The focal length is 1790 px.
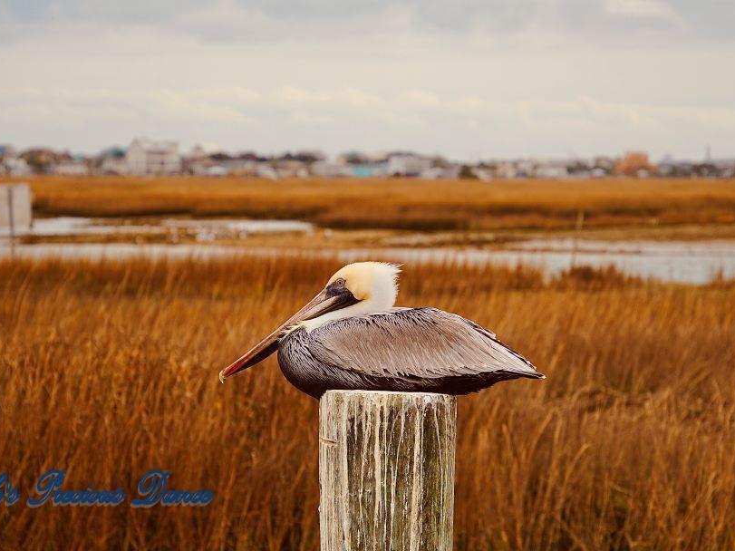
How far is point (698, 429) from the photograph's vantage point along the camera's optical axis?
11.4 m

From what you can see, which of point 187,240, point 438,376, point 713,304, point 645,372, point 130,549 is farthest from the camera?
point 187,240

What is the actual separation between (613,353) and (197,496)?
32.9ft

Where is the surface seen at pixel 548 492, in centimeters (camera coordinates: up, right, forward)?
(-104, 87, 858)

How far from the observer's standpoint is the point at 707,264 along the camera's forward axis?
180 feet

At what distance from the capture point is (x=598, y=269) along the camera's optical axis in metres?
38.7

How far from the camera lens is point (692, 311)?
75.3 ft

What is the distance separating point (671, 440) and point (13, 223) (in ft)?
108

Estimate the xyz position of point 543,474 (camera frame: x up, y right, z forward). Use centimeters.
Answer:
(-107, 95, 961)

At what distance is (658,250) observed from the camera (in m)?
65.1

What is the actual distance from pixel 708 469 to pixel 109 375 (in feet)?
11.0

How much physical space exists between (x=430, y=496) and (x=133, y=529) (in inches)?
185

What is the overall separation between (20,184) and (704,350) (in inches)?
1140

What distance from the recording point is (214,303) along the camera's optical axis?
80.5ft

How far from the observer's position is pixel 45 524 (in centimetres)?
830

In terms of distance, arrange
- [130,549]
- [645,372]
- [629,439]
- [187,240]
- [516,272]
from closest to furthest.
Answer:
[130,549] < [629,439] < [645,372] < [516,272] < [187,240]

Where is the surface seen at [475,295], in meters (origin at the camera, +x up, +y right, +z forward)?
(-0.32, 1.69, 28.00)

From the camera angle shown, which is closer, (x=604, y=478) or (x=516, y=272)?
(x=604, y=478)

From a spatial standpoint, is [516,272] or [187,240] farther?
[187,240]

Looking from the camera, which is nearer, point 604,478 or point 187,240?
point 604,478

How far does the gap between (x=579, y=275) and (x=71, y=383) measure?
2827 centimetres

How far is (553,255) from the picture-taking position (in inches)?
2273

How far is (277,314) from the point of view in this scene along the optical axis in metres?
19.1
